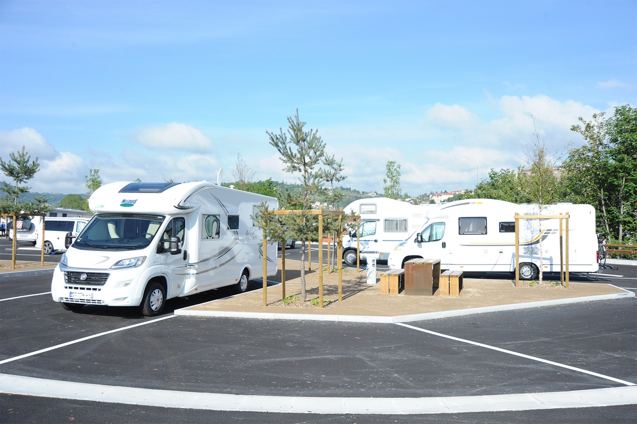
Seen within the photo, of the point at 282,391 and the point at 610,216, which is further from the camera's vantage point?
the point at 610,216

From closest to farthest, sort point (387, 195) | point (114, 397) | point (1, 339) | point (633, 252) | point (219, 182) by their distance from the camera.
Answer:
point (114, 397) < point (1, 339) < point (219, 182) < point (633, 252) < point (387, 195)

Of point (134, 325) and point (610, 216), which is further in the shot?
point (610, 216)

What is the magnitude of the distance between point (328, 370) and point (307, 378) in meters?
0.46

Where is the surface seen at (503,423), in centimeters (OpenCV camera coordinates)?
(183, 209, 480)

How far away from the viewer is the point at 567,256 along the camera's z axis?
578 inches

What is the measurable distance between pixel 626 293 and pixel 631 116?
54.6 ft

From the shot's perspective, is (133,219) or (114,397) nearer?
(114,397)

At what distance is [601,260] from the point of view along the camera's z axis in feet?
74.9

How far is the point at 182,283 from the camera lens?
11.0 metres

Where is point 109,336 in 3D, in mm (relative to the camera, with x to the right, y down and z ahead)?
(-3592, 2139, 8336)

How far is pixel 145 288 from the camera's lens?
32.5ft

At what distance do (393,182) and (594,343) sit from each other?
102 ft

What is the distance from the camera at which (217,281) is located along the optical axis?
12.3 meters

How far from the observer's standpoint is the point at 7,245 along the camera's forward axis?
33.4 metres

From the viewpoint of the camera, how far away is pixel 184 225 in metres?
11.1

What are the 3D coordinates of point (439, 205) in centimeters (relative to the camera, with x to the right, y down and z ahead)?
(485, -28, 1942)

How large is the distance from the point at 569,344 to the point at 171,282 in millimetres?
7836

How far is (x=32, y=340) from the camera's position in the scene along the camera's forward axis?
26.3ft

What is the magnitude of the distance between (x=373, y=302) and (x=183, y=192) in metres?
5.21

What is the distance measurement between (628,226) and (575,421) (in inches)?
997

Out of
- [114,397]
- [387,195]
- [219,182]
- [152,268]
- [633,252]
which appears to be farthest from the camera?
[387,195]

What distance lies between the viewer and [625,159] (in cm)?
2566
